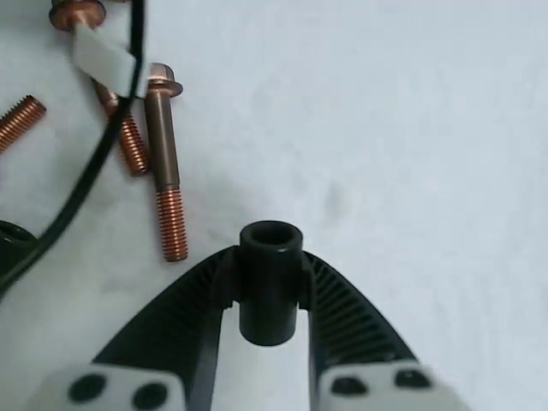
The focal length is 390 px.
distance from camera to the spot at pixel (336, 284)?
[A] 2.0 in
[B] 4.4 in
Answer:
[B]
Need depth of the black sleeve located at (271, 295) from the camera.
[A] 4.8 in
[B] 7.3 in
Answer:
[A]
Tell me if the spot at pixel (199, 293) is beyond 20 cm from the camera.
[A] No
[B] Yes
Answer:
[A]
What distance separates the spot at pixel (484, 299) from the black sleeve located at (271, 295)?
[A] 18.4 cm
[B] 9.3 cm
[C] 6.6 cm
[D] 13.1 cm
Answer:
[B]
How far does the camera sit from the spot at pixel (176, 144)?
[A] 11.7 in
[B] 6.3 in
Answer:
[B]
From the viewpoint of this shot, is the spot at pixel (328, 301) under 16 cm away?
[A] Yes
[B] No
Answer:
[A]
